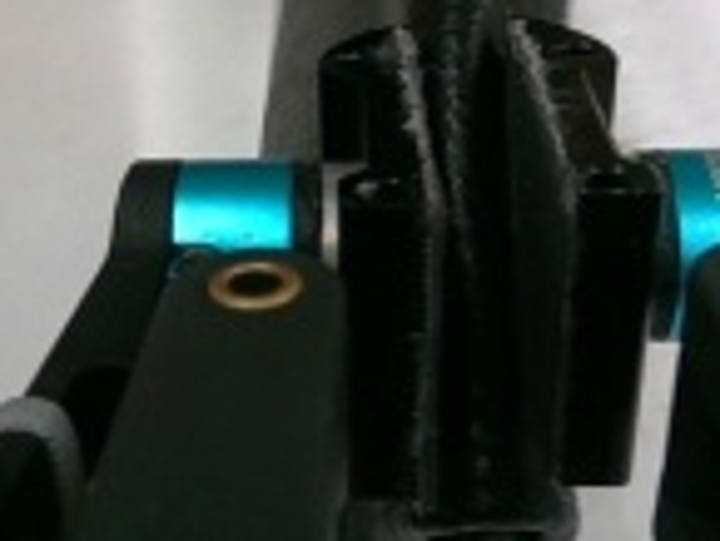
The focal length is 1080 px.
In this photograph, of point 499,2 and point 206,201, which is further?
point 499,2

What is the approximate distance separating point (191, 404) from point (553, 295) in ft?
0.126

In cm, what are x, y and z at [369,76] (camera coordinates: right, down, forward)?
(0.1, -2.0, 10.7)

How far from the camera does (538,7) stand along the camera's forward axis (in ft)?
0.431

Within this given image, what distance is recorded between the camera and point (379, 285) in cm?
9.0

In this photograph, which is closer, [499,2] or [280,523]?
[280,523]

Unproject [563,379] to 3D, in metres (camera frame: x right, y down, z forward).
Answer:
(0.017, 0.009, 0.092)

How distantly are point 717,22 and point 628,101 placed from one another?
0.049 m

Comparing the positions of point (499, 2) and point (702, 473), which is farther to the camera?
point (499, 2)

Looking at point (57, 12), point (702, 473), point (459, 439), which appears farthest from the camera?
point (57, 12)

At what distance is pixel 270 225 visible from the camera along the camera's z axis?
0.090 m

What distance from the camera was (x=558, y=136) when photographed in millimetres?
94

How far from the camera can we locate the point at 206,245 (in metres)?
0.090

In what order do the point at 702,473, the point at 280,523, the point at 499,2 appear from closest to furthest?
the point at 280,523 → the point at 702,473 → the point at 499,2

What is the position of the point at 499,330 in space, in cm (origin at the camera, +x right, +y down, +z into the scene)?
(1.3, 0.5, 10.3)

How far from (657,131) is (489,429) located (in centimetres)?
19.9

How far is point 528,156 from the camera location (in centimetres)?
10.2

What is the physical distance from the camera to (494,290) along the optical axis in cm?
10.4

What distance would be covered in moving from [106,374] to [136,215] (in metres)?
0.020

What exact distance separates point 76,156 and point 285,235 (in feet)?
0.618

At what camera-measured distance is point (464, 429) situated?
0.101 m

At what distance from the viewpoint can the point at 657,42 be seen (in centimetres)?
30.3

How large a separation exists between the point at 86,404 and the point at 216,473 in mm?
21
